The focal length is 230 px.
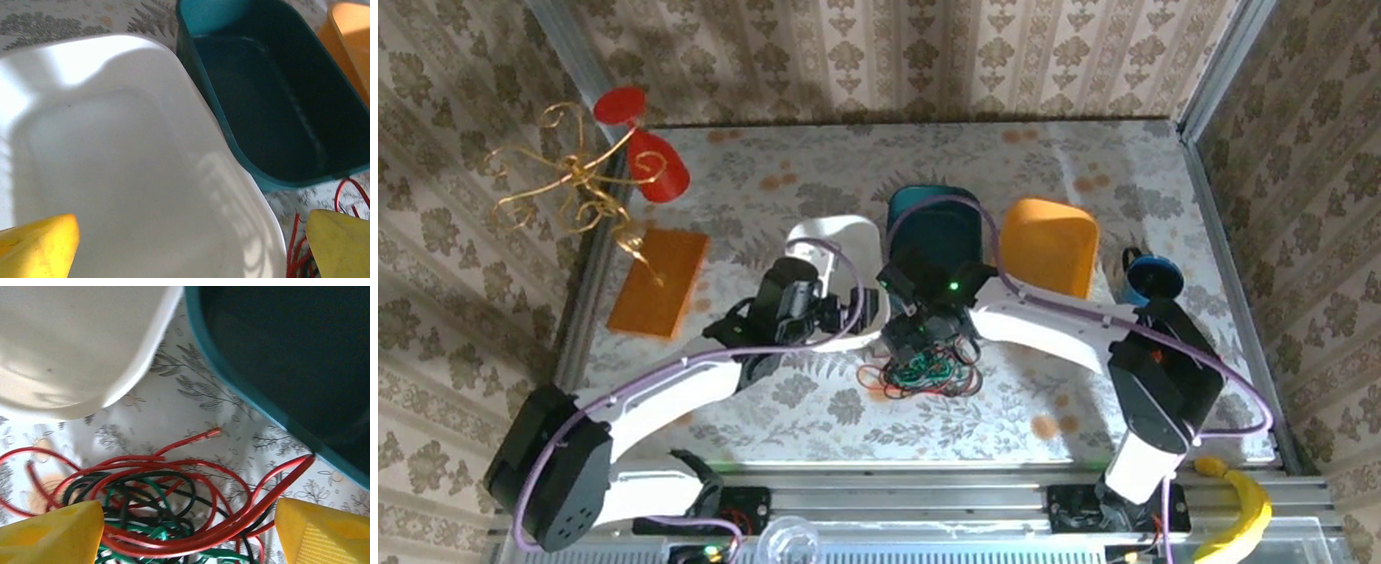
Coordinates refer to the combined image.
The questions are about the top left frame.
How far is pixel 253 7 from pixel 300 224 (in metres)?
0.287

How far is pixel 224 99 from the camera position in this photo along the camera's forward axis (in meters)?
0.277

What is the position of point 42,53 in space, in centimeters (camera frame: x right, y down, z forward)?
(-12.2, -7.3, 19.6)

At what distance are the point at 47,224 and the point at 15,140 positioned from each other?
0.528 feet

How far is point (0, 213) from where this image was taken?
0.162m

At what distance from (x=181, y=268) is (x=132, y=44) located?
0.664 feet

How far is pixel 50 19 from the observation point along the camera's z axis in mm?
289

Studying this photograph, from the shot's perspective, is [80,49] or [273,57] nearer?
[80,49]

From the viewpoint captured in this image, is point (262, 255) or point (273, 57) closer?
point (262, 255)

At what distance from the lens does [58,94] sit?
0.236 metres

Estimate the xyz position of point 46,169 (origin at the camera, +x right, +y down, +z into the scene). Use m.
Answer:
(-0.123, 0.027, 0.203)

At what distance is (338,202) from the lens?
0.804 feet

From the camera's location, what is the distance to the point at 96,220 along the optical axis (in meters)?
0.193

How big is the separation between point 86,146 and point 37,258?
0.520 feet

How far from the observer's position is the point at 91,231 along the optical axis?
18.9cm

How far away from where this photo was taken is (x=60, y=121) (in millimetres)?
226

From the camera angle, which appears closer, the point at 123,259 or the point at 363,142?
the point at 123,259
